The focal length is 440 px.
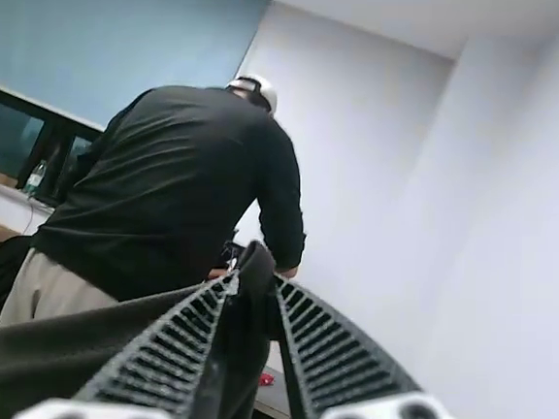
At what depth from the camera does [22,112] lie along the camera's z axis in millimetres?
2234

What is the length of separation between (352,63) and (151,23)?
3.456ft

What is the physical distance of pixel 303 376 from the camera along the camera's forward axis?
89 millimetres

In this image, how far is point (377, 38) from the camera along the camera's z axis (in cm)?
202.6

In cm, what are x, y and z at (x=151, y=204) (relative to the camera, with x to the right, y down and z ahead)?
(-22.5, -1.0, 78.0)

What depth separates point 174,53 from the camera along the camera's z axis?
2.191 metres

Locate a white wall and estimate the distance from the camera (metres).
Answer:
[522, 216], 1.252 metres

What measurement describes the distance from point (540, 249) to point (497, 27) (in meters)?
1.026

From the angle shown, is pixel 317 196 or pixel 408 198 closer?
pixel 408 198

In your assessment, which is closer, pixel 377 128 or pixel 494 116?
pixel 494 116

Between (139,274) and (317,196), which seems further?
(317,196)

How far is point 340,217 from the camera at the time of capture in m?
1.835

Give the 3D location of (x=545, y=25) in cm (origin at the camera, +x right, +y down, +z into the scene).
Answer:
(97.4, -67.2, 158.9)

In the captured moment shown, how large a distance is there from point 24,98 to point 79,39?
1.334 feet

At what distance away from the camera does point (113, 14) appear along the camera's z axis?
2.285 m

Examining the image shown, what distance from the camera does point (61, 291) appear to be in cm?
72.7

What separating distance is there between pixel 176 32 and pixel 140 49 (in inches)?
7.92

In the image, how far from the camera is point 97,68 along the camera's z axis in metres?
2.220
